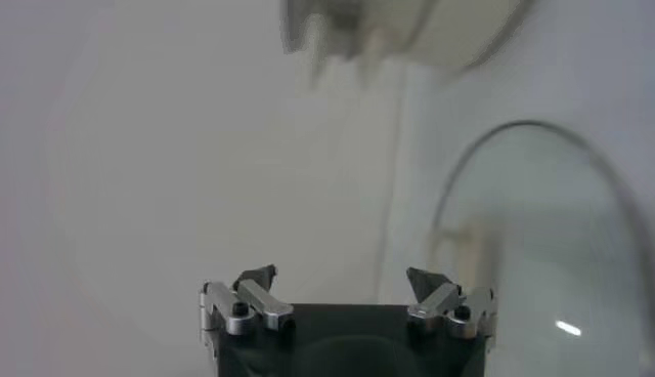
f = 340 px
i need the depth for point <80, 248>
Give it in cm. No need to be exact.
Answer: 71
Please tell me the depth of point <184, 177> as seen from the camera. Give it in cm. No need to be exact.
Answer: 71
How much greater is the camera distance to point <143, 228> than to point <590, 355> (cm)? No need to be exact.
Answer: 50
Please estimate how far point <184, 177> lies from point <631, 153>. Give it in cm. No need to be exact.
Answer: 70
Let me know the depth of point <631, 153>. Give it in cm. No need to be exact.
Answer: 20
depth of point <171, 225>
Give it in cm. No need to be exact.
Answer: 71
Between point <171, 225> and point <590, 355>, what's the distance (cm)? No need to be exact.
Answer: 71
